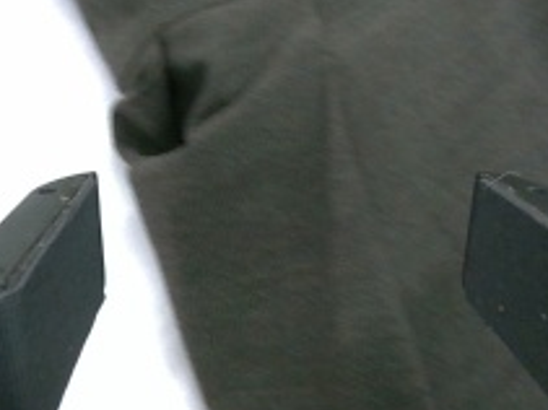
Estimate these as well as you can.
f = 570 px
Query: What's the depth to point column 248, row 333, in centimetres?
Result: about 19.0cm
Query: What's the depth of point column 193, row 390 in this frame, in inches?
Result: about 7.1in
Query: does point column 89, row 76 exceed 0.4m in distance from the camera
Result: no
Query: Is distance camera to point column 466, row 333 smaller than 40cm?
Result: yes
